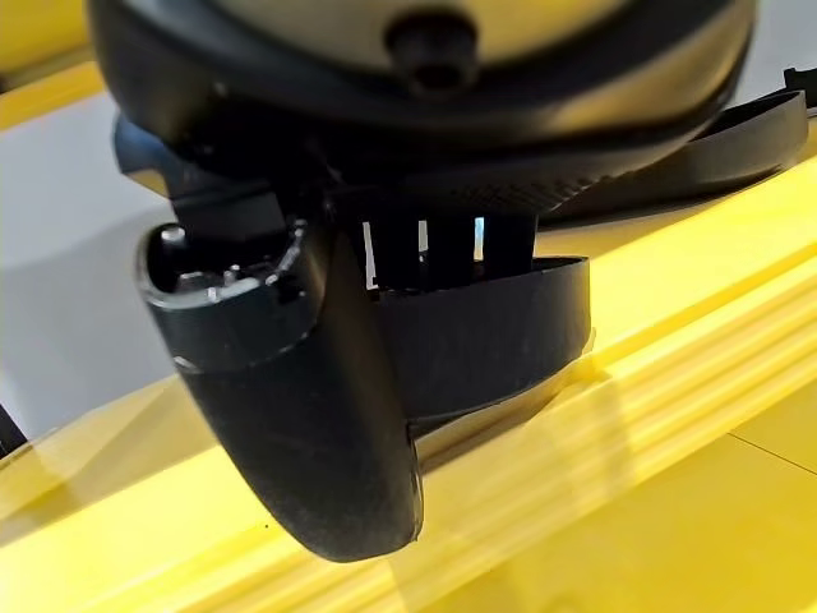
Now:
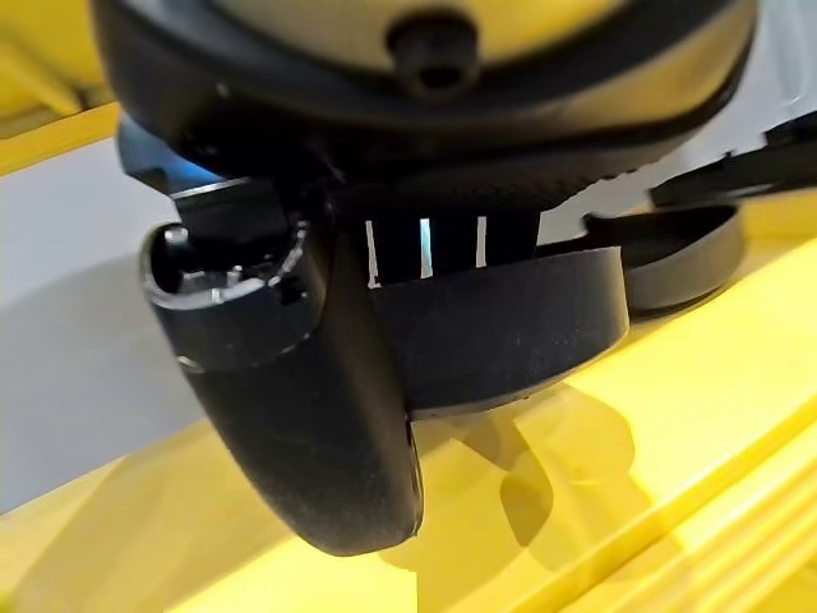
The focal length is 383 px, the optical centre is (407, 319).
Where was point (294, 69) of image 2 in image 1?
on the gripper
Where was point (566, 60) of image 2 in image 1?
on the gripper
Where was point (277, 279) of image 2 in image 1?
on the gripper
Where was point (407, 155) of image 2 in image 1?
on the gripper
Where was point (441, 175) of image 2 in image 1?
on the gripper
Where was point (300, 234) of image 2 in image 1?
on the gripper
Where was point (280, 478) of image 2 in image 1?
on the gripper
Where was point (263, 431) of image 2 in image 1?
on the gripper
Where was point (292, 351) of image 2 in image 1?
on the gripper
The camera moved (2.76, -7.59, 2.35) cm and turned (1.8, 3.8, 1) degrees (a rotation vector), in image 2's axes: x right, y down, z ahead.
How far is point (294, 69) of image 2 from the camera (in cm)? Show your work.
Match in image 1: it moves with the camera, so can't triangulate
Depth ≈ 4.7 cm
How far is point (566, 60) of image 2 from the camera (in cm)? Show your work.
Match in image 1: it moves with the camera, so can't triangulate
Depth ≈ 4.8 cm
